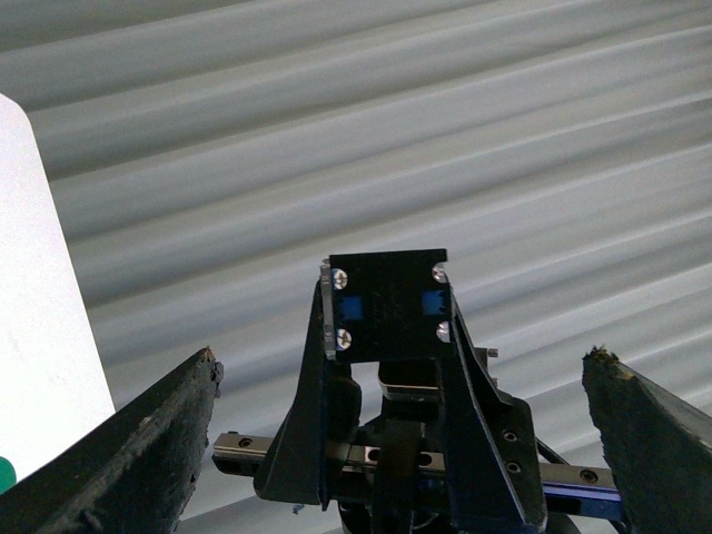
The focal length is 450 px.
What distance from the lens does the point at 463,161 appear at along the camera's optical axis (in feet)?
3.280

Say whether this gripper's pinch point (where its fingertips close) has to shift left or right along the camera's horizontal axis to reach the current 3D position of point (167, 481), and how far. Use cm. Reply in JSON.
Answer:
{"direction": "left", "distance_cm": 4.3}

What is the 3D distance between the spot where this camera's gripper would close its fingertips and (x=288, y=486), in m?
0.081

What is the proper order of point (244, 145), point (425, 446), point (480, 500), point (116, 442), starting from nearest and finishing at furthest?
point (116, 442) → point (480, 500) → point (425, 446) → point (244, 145)

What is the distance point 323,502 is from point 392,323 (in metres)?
0.062

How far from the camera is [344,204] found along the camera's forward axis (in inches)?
37.81

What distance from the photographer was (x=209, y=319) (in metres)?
0.923

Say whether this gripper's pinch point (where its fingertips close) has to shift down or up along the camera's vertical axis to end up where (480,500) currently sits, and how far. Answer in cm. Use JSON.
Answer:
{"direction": "down", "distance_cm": 5.2}

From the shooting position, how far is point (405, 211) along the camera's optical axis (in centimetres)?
98.1

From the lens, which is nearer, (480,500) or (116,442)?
(116,442)

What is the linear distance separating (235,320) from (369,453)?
2.603 feet

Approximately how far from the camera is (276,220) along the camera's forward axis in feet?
3.078

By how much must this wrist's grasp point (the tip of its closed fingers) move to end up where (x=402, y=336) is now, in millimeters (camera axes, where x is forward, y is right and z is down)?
(35, 5, -2)

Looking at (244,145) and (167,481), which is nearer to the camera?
(167,481)

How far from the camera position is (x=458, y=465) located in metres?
0.144

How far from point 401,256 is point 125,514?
0.098 m

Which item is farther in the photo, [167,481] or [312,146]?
[312,146]

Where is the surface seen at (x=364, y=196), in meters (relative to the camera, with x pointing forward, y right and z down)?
(0.967, 0.019, -0.168)

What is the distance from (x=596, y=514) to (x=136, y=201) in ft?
3.111

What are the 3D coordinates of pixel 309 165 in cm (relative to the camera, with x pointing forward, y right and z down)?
(95.1, -9.8, -23.2)

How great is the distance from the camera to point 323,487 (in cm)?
15.4

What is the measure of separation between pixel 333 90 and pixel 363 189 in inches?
8.86

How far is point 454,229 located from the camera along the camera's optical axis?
99.8 centimetres

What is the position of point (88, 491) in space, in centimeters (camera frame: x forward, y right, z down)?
(6.0, -3.7, 3.0)

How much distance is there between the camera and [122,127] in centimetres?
91.2

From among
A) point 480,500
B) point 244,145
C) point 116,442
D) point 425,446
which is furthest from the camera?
point 244,145

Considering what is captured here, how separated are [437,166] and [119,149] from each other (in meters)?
0.676
